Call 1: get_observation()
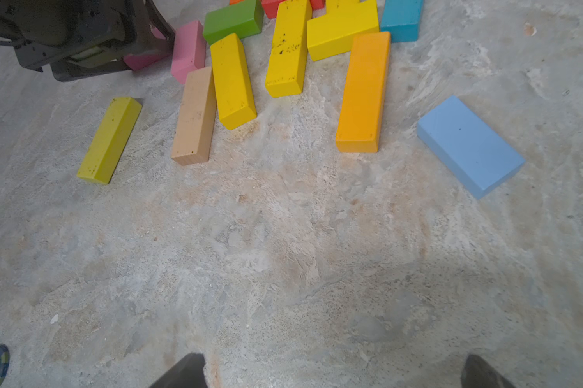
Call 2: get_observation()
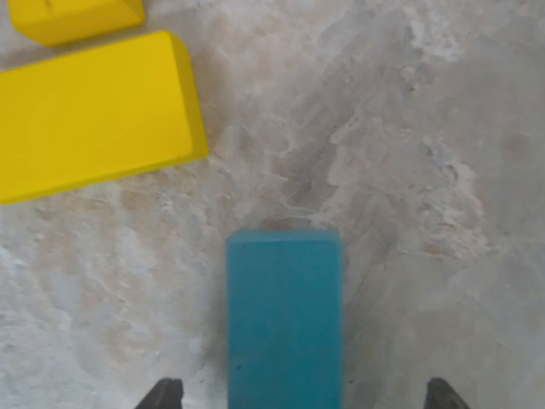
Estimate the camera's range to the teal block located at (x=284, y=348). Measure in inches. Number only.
3.7
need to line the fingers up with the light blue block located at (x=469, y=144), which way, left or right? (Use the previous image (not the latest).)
right
